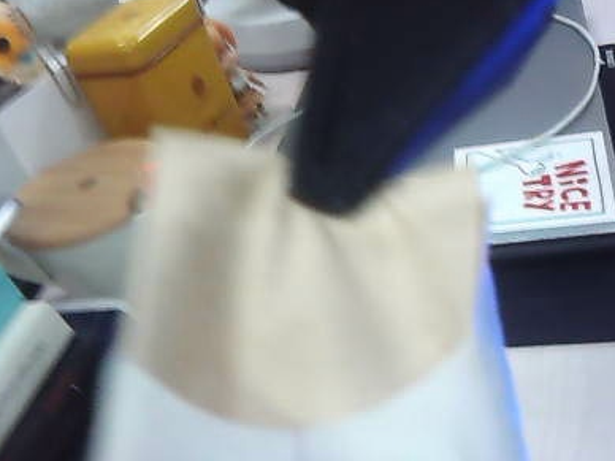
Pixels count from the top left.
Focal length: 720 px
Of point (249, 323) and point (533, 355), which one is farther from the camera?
point (533, 355)
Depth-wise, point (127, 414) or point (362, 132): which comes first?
point (127, 414)
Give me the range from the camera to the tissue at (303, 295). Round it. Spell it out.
nine centimetres
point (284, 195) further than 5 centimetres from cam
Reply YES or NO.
YES
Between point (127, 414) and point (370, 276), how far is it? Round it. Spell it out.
three centimetres
